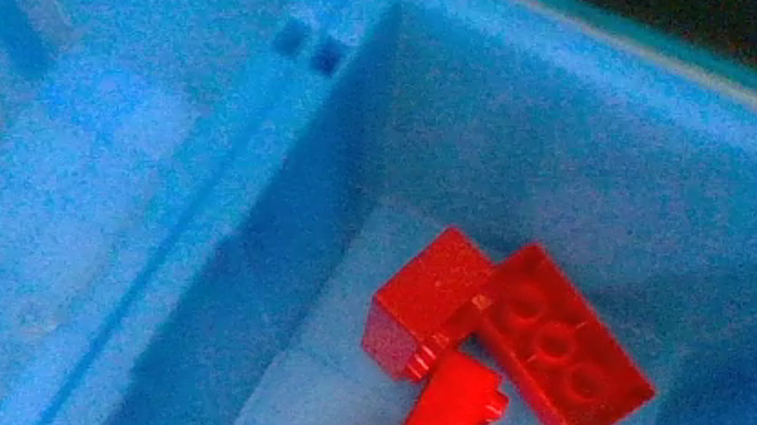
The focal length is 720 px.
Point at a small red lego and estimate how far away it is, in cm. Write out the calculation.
Pixel: (542, 331)
Opposite edges: (513, 378), (596, 315)
Size in pixels = √((596 − 513)² + (378 − 315)²) = 104 px
True size ≈ 3.4 cm
Distance = focal length × true size / size in pixels = 720 × 3.4 / 104 = 23.5 cm
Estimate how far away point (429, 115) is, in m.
0.210
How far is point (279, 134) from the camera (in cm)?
16.6
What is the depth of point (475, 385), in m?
0.222
